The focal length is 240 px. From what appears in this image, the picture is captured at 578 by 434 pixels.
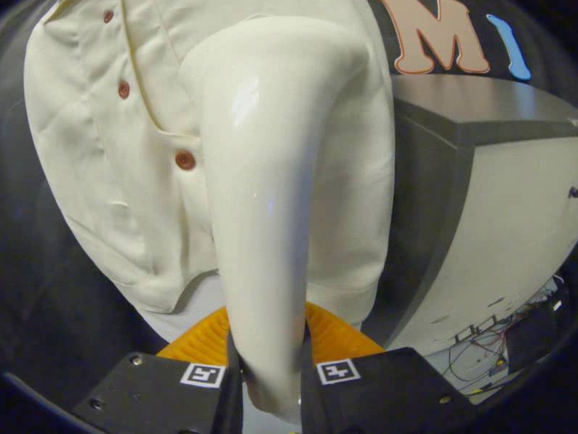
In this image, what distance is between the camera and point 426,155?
13.3 centimetres

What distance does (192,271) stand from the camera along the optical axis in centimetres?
22.5

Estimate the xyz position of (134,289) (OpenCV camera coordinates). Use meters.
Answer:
(-0.193, 0.108, 0.244)

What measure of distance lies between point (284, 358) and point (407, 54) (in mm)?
549

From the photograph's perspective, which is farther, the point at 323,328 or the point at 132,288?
the point at 132,288

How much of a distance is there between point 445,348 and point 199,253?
2.177 feet

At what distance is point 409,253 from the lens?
196 millimetres

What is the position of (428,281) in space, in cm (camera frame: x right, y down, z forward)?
(12.8, 6.8, 18.4)

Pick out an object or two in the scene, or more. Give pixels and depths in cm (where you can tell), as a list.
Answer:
- cream buttoned shirt (107, 141): 14.3 cm
- white cabinet (522, 228)
- garment steamer (267, 178)

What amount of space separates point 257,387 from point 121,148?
0.679ft

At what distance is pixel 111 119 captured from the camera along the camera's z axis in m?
0.13

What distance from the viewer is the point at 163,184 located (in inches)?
6.74

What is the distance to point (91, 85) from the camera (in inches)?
4.35

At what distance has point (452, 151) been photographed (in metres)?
0.11

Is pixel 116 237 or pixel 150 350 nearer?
pixel 116 237

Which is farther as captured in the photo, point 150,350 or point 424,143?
point 150,350

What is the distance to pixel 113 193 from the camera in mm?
178

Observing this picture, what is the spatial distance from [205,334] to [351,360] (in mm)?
68
